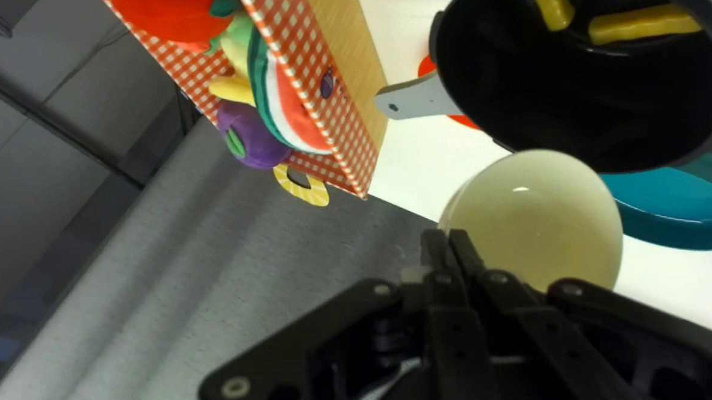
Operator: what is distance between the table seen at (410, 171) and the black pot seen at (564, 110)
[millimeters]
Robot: 316
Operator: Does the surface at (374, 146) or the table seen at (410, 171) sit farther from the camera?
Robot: table seen at (410, 171)
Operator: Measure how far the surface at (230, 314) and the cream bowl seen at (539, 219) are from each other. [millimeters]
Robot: 1090
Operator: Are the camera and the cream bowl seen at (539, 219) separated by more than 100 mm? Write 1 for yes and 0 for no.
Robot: 1
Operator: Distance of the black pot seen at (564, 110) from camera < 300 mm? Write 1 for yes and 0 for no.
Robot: 1
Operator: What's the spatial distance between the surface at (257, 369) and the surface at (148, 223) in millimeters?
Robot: 1415
